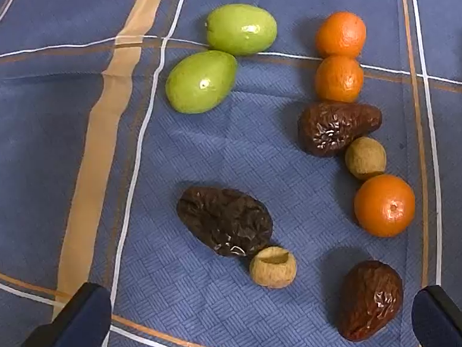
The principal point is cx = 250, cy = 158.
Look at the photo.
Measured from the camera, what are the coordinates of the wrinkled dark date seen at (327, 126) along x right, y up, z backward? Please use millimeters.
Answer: (40, 30, -207)
